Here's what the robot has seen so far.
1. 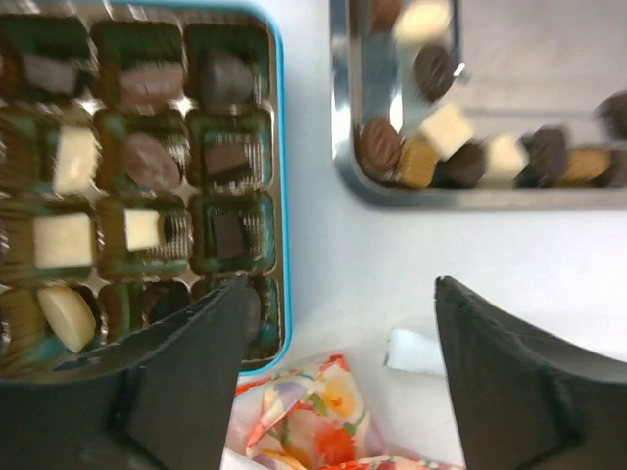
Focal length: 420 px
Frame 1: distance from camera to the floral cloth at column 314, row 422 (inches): 9.9
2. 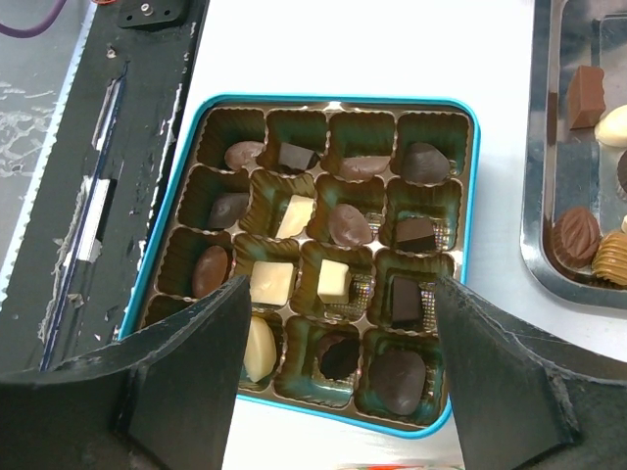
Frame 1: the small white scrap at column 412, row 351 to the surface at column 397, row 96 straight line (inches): 6.5
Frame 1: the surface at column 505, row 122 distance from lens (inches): 11.0
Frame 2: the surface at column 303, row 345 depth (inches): 9.8
